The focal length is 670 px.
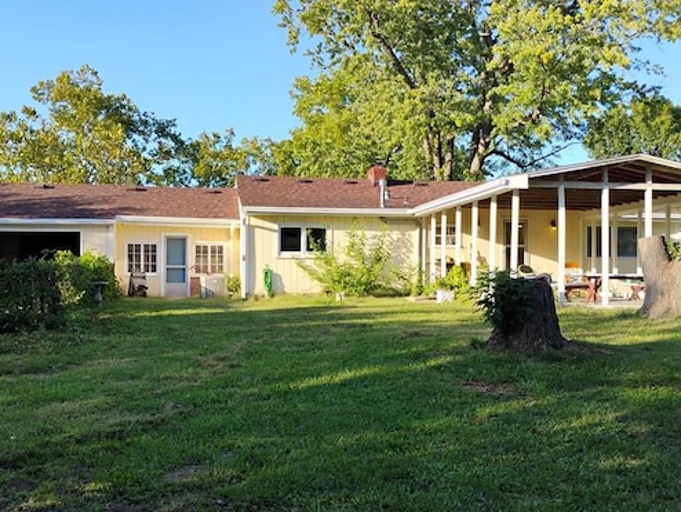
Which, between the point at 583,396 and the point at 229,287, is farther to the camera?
the point at 229,287

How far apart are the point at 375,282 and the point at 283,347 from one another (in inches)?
405

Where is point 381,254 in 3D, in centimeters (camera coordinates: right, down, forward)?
(117, -3, 1925)

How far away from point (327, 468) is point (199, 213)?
17151mm

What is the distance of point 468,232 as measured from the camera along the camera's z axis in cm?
2113

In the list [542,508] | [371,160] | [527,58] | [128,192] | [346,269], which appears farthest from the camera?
[371,160]

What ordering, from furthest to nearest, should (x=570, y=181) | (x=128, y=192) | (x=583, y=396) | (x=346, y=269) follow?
(x=128, y=192), (x=346, y=269), (x=570, y=181), (x=583, y=396)

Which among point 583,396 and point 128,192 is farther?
point 128,192

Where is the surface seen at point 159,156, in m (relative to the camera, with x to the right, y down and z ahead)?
(-10.53, -5.75, 38.84)

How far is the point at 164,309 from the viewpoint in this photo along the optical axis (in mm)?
14864

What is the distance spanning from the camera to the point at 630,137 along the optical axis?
40.7 metres

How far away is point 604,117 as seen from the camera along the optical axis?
31.2m

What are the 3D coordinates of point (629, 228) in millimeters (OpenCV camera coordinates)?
(10090, -954, 23452)

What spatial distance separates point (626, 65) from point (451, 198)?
51.8ft

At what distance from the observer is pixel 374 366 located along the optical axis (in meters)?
7.34

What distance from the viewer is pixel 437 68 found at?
30.6 meters

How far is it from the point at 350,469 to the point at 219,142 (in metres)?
37.5

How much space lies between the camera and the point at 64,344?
926 cm

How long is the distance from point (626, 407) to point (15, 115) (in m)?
35.5

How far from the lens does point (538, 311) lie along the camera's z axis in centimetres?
785

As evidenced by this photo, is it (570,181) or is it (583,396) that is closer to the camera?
(583,396)

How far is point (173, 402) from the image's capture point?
19.1ft

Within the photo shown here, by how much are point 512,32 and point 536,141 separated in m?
6.68
